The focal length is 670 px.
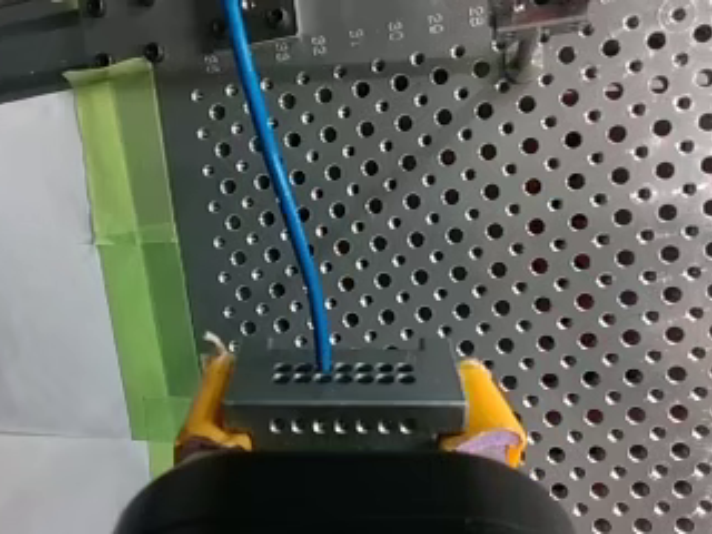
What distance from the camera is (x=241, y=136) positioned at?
14.34 inches

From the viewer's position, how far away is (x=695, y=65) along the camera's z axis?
1.050ft

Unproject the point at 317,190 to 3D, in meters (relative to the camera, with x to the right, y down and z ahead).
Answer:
(-0.021, -0.042, 0.363)

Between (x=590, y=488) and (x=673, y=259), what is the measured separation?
0.126m

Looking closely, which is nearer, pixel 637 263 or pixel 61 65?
pixel 637 263

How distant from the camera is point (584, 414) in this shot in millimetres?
349

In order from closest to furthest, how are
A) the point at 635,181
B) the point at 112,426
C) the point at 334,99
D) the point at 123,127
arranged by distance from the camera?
1. the point at 635,181
2. the point at 334,99
3. the point at 123,127
4. the point at 112,426

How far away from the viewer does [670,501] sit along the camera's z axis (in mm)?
348

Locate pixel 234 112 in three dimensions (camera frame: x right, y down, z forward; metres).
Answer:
(-0.066, -0.084, 0.363)

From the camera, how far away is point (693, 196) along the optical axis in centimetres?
32.7

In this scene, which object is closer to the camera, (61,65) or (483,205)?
(483,205)

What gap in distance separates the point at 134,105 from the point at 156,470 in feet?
0.707

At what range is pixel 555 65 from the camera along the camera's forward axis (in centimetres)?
33.1

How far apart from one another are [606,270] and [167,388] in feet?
0.827

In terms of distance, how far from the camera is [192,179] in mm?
373

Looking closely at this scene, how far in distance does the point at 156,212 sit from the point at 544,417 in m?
0.240

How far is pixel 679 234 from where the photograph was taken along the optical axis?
0.330 metres
